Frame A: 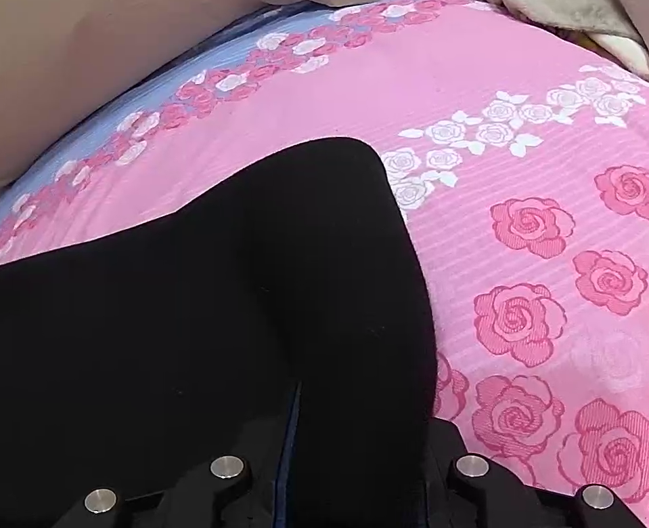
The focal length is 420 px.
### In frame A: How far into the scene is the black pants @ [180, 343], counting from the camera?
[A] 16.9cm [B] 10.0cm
A

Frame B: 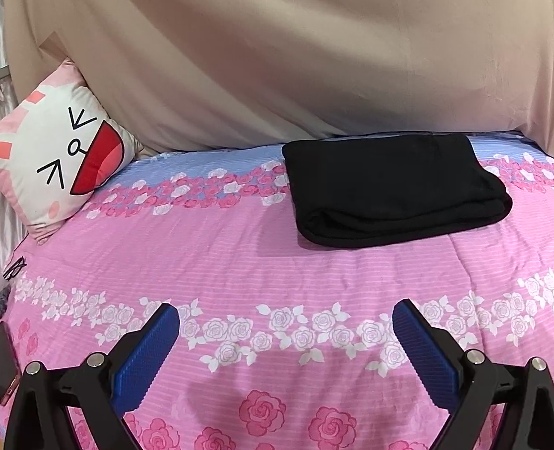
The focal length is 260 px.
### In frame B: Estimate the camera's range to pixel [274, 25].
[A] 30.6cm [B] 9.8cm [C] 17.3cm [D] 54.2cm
A

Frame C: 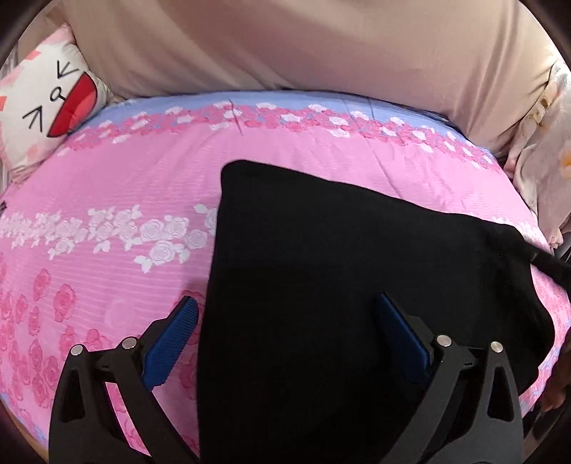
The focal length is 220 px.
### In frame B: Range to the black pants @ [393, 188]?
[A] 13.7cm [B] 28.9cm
B

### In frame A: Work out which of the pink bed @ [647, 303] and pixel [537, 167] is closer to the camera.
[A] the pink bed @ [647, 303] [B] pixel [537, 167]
A

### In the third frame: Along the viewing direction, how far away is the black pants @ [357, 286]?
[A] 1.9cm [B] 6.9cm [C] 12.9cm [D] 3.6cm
C

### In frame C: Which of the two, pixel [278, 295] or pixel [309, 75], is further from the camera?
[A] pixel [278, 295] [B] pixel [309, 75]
B

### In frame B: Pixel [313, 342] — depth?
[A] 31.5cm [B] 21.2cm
B

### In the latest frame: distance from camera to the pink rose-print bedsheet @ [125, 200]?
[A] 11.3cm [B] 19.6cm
B

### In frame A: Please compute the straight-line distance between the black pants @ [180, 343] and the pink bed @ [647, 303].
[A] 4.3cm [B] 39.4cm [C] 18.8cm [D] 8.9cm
C

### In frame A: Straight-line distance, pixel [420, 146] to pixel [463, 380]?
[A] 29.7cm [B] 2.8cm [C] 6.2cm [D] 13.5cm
D

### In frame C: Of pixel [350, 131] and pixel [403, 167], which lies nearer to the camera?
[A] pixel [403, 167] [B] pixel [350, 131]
A

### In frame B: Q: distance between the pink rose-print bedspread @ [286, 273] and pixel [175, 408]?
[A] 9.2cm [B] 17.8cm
B

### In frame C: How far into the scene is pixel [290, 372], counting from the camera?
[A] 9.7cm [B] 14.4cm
A

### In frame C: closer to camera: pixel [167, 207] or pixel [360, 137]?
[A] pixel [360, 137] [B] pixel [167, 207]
B

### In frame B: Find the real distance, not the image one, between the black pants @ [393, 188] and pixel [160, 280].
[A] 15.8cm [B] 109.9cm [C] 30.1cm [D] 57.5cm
C

